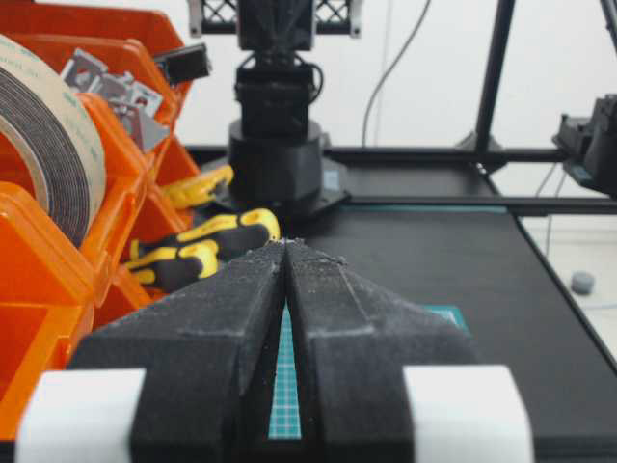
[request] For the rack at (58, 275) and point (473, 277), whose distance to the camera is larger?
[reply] point (473, 277)
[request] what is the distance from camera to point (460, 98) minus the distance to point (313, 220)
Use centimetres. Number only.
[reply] 93.7
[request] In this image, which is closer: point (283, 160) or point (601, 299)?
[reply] point (283, 160)
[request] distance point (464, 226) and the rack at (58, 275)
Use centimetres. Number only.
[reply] 60.3
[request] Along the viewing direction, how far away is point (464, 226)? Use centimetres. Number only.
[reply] 74.1
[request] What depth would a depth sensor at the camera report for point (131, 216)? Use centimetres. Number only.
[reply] 29.3
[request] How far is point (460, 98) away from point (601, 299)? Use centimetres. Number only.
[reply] 67.1
